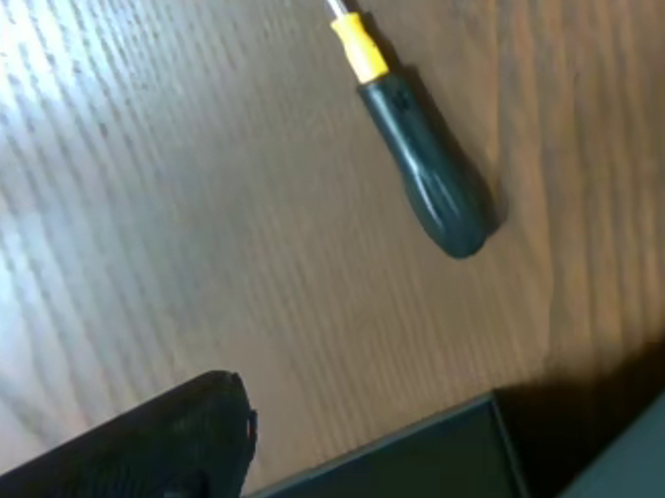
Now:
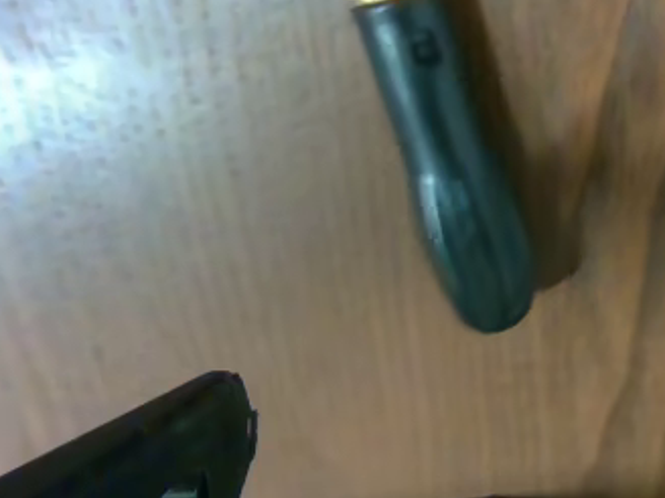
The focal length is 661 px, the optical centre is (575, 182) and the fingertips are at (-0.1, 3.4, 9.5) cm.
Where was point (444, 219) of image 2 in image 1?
[427, 190]
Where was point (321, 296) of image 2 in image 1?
[356, 268]
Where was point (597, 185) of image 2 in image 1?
[505, 161]
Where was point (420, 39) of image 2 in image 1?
[395, 96]
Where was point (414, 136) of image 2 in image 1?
[401, 147]
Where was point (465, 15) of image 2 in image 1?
[414, 80]
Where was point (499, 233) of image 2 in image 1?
[458, 192]
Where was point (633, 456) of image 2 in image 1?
[572, 336]
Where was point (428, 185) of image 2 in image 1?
[415, 173]
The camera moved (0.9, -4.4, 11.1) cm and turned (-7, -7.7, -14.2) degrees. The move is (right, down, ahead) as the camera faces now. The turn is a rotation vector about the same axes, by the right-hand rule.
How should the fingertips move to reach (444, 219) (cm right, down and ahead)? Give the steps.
In image 1: (427, 190)
Lens distortion: small
Without the rotation = (427, 190) rotated by (7, 7.7, 14.2) degrees = (529, 85)
Shift in y = 85 - 219 = -134 px
Pixels from centre = 85 - 182 = -97 px
Depth = (focal length * move down - pixels from centre * move ahead) / shift = (661 * (-4.4) - (-97) * 11.1) / (-134) = (-2908.4 - (-1076.7)) / (-134) = -1831.7 / (-134) = 13.7 cm
Right of the camera = (x - centre x) * depth / focal length = (444 - 575) * 13.7 / 661 = -2.7 cm
Down from the camera = (y - centre y) * depth / focal length = (219 - 182) * 13.7 / 661 = 0.8 cm
Offset = (right, down, depth) - fingertips = (-2.7, 0.8, 13.7) - (-0.1, 3.4, 9.5) = (-2.6, -2.6, 4.2) cm
Would closing now pinch that exact spot? no
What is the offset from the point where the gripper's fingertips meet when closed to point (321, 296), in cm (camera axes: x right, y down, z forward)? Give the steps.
In image 1: (356, 268)
Lens distortion: small
Without the rotation = (356, 268) rotated by (7, 7.7, 14.2) degrees = (447, 143)
Shift in y = 143 - 296 = -153 px
Pixels from centre = 143 - 182 = -39 px
Depth = (focal length * move down - pixels from centre * move ahead) / shift = (661 * (-4.4) - (-39) * 11.1) / (-153) = (-2908.4 - (-432.9)) / (-153) = -2475.5 / (-153) = 16.2 cm
Right of the camera = (x - centre x) * depth / focal length = (321 - 575) * 16.2 / 661 = -6.2 cm
Down from the camera = (y - centre y) * depth / focal length = (296 - 182) * 16.2 / 661 = 2.8 cm
Offset = (right, down, depth) - fingertips = (-6.2, 2.8, 16.2) - (-0.1, 3.4, 9.5) = (-6.1, -0.6, 6.7) cm
Would closing now pinch that exact spot? no
